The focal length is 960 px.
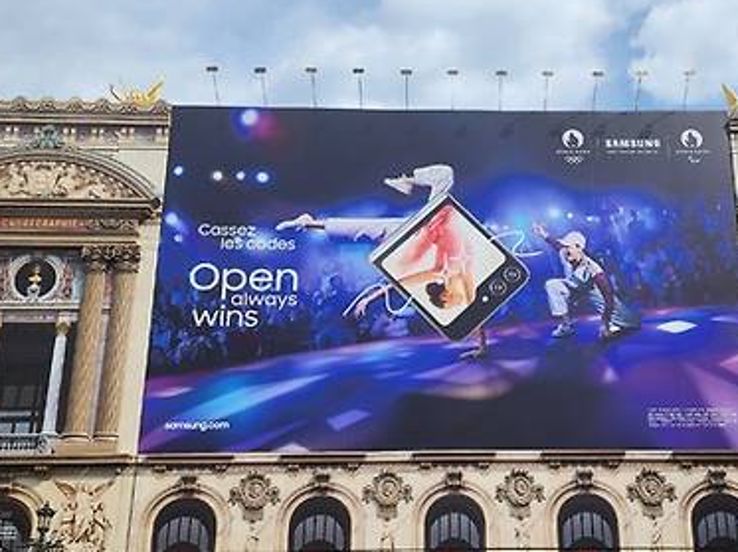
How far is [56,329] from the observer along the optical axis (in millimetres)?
41817

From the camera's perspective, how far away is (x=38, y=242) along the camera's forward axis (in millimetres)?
43026

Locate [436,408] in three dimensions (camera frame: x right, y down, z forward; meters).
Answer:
(2.73, 5.39, 38.60)

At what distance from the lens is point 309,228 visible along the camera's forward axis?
139 ft

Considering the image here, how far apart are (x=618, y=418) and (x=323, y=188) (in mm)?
16329

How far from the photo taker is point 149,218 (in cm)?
4332

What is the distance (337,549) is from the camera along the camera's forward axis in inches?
1477

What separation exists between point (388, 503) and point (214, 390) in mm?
8504

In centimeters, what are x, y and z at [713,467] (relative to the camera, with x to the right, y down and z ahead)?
(1388, 772, 3709)

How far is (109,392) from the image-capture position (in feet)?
131

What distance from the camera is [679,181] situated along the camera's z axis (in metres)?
42.4

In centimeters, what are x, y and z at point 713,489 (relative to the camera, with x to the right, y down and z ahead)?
(1380, 855, 3681)

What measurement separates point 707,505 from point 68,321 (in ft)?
90.6

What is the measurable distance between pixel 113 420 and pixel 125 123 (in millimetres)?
13912

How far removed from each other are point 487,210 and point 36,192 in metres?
19.8

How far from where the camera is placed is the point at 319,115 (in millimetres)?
44973

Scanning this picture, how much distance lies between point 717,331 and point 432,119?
1606cm

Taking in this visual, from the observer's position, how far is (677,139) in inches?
1706
